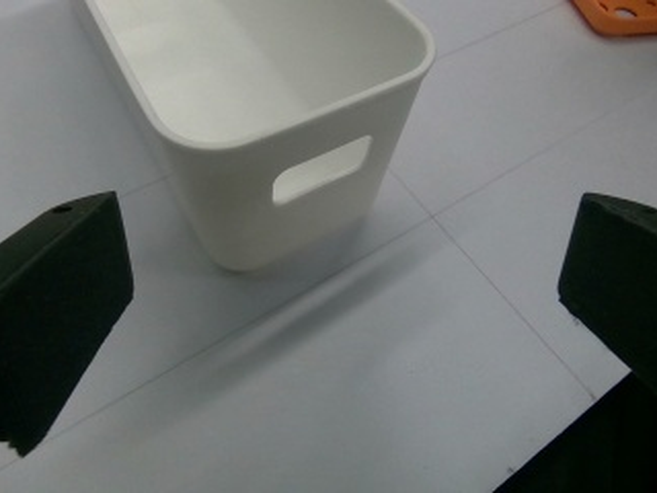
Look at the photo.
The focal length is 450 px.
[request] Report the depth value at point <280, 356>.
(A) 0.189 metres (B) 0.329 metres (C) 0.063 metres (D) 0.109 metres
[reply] A
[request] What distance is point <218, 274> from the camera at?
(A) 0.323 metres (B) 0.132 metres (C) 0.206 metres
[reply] C
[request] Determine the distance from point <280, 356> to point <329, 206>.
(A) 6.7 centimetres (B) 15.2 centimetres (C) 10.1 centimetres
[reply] A
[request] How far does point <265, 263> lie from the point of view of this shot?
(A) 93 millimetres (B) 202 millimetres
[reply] B
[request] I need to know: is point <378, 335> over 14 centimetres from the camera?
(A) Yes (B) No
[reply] A
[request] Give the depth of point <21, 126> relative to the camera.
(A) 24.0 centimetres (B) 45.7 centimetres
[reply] A
